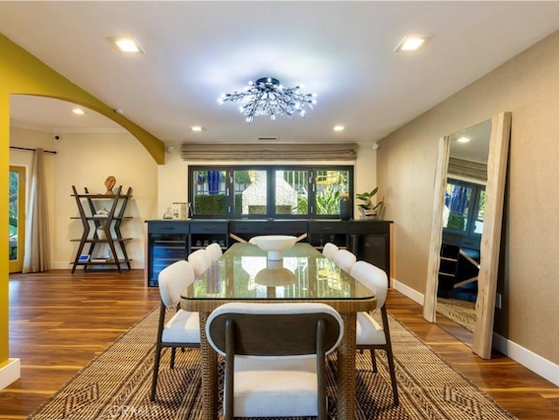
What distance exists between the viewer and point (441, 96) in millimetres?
3218

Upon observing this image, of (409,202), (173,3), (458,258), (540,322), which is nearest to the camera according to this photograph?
(173,3)

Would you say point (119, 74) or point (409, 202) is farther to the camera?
point (409, 202)

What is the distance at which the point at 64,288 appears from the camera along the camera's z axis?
14.1 feet

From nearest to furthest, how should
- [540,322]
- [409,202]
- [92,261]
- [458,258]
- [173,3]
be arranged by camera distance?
[173,3], [540,322], [458,258], [409,202], [92,261]

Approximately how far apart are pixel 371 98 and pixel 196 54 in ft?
6.06

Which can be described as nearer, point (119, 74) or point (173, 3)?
point (173, 3)

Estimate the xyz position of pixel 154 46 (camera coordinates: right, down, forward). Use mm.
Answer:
(-874, -1133, 2129)

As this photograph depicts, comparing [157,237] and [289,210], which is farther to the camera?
[289,210]

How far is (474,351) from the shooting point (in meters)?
2.52

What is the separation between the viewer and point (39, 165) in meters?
5.31

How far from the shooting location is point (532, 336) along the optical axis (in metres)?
2.24

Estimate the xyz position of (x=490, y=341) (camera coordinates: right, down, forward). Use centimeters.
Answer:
(159, 99, 243)

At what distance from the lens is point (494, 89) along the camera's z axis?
263 cm

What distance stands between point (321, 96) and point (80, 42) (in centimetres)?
210

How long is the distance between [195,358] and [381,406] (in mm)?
1336

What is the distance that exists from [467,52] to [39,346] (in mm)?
4018

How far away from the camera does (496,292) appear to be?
256cm

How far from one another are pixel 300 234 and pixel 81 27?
3.66m

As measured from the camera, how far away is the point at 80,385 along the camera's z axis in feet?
6.28

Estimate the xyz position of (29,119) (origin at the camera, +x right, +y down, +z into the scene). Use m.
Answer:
(-4.08, -1.47, 4.90)

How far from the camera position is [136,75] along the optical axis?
102 inches

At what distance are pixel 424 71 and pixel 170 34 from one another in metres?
2.01
